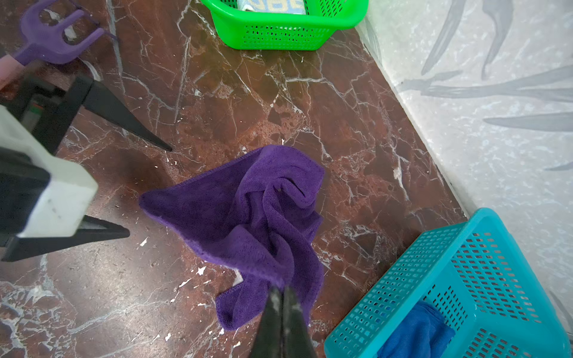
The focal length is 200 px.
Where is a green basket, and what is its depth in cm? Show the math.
Pixel: (323, 18)
Edge pixels: (215, 25), (356, 25)
Apparent size = 356 − 215 = 141 px
Real size ≈ 21.1 cm
Distance from the camera = focal length × real size / apparent size = 200 × 21.1 / 141 = 29.9 cm
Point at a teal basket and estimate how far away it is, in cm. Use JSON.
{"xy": [464, 269], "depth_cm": 37.7}
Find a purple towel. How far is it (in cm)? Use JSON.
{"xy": [241, 213], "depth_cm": 26.6}
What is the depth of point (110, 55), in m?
0.293
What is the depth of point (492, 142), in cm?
37.5
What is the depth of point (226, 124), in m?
0.324
